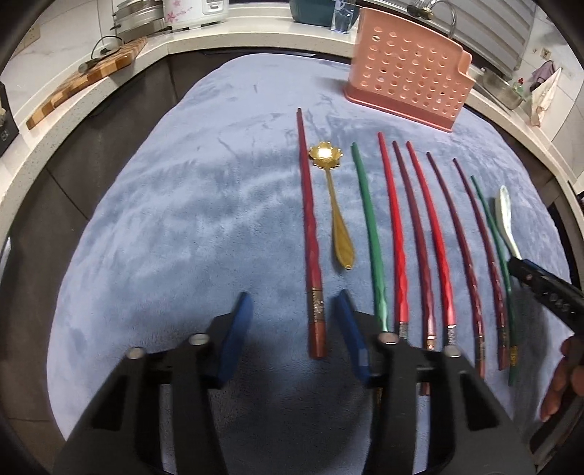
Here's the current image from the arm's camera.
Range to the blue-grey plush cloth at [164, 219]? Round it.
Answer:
14 cm
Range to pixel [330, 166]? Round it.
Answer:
18 cm
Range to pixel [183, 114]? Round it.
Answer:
22 cm
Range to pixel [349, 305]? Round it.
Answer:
10 cm
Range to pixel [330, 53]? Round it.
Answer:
38 cm
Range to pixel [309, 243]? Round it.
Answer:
14 cm
